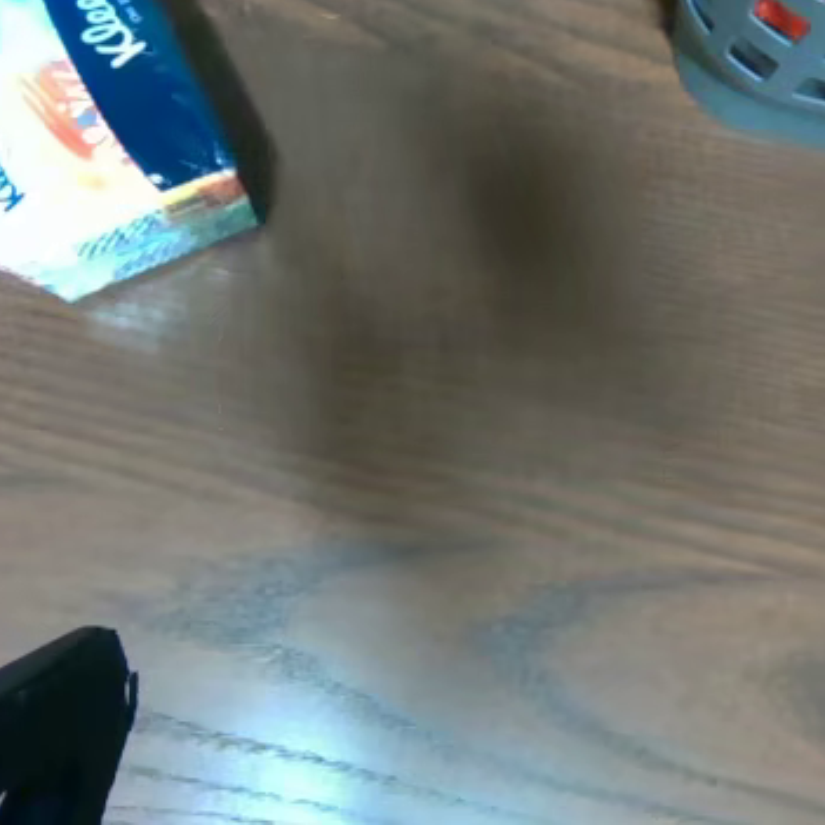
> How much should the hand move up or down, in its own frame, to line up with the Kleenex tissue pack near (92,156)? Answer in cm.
4 up
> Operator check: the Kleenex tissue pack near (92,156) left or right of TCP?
left
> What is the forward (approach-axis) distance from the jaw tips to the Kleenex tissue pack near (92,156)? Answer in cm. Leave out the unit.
16
